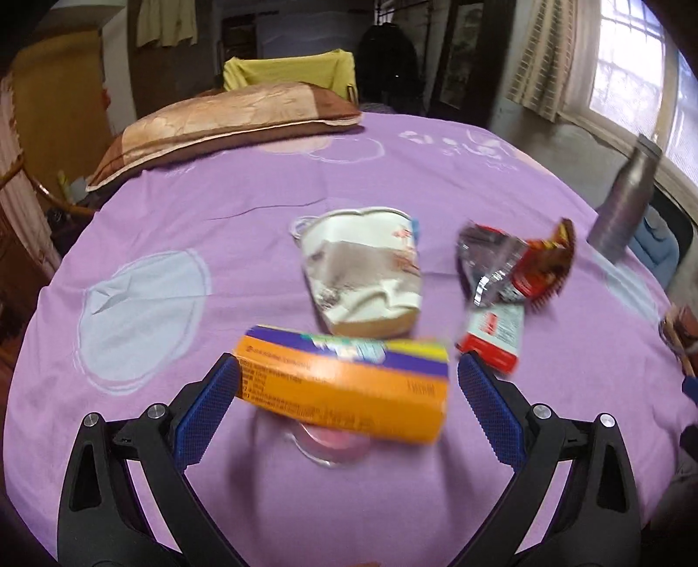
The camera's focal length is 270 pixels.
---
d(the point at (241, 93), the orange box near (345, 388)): 23.4 inches
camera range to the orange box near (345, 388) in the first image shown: 4.0 inches
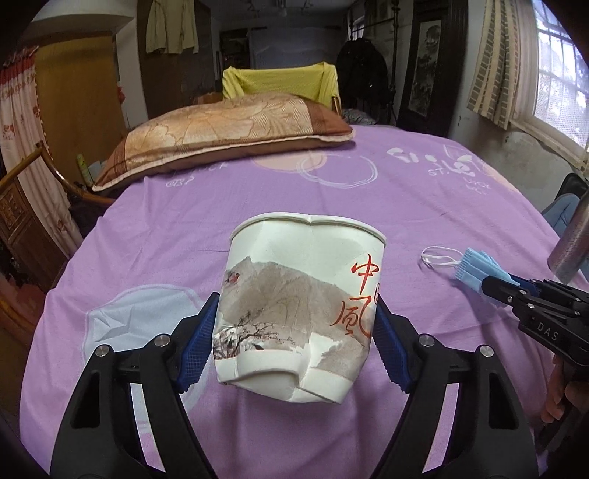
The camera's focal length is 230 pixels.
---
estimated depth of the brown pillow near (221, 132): 15.9 inches
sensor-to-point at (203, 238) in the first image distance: 9.8 inches
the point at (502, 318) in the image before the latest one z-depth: 6.7 inches
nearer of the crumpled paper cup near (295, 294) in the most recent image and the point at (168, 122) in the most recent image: the crumpled paper cup near (295, 294) in the most recent image
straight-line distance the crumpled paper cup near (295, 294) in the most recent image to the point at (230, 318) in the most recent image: 1.2 inches
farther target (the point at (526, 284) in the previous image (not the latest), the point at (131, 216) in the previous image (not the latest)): the point at (131, 216) in the previous image (not the latest)
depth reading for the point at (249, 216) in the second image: 11.5 inches
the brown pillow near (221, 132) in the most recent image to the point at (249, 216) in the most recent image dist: 9.1 inches
